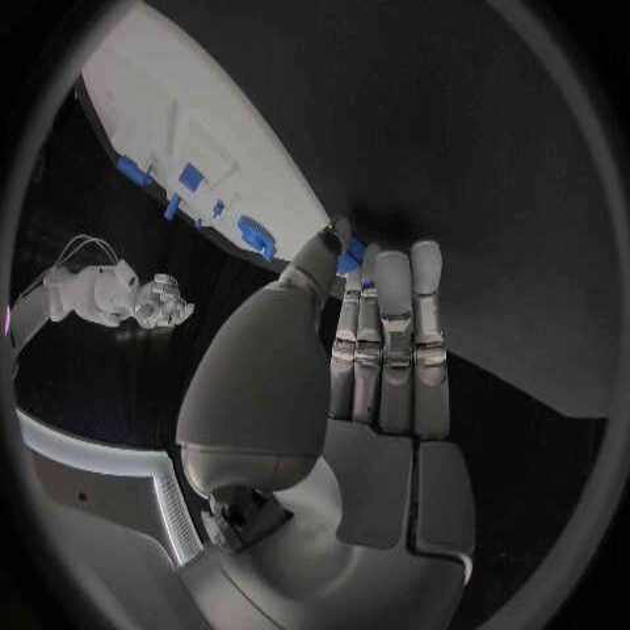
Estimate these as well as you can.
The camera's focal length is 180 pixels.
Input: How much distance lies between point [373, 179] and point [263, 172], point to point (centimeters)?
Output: 8.8
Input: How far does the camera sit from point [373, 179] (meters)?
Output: 0.088
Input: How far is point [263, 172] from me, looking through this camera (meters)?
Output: 0.122
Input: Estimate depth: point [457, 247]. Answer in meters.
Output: 0.091
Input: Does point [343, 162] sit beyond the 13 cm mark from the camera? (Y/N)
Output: N
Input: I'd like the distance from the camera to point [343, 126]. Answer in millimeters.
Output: 68
